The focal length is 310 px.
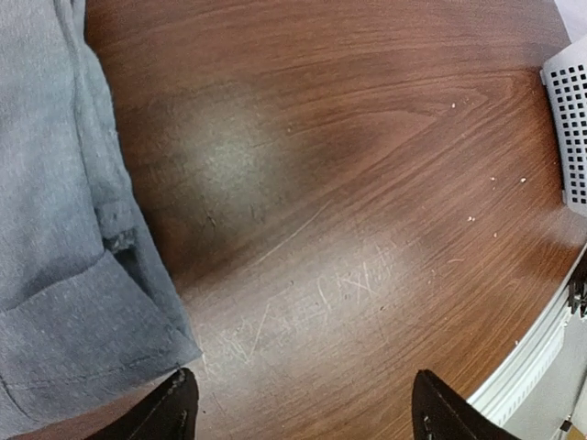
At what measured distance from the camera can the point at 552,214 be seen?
0.29 metres

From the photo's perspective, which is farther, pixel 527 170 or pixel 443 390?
pixel 527 170

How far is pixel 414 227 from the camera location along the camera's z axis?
7.76 inches

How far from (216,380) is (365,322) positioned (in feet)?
0.32

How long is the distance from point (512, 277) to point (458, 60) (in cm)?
21.1

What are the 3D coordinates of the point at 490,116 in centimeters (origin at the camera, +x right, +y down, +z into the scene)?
(16.7, -9.9, 22.6)

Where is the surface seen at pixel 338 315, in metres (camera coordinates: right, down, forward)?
(0.023, 0.052, 0.180)

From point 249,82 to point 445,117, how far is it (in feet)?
0.48

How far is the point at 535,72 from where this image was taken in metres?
0.26

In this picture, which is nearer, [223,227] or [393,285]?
[223,227]

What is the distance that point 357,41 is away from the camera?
0.17 metres

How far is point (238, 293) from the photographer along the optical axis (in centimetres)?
15.6

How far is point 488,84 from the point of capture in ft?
0.74

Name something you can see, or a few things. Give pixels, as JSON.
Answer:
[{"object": "white perforated basket", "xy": [570, 110]}, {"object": "plain grey long sleeve shirt", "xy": [55, 229]}]

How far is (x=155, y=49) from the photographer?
0.13 m

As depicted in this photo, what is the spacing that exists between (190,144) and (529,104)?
34.0cm

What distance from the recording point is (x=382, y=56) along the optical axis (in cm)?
17.8

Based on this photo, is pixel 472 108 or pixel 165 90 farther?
pixel 472 108
